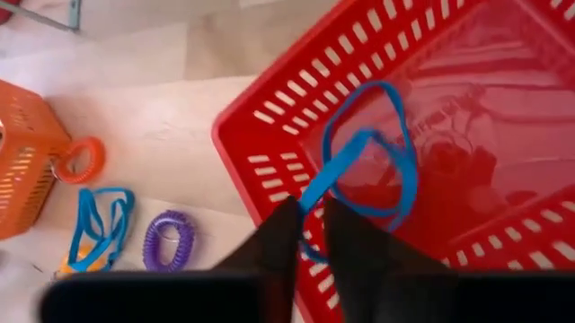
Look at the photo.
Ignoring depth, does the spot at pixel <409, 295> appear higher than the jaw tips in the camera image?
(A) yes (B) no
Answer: B
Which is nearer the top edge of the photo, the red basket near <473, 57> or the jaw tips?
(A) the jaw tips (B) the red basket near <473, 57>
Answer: B
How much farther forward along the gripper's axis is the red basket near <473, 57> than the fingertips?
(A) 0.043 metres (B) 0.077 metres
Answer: A
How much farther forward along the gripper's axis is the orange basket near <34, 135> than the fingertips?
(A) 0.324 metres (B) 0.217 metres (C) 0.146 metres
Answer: C
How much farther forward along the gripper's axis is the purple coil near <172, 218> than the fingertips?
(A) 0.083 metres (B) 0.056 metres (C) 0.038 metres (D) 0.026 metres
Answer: A
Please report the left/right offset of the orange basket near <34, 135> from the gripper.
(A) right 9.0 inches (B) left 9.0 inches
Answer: B
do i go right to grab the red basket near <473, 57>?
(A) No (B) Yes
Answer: B
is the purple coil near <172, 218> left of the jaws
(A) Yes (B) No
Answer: A
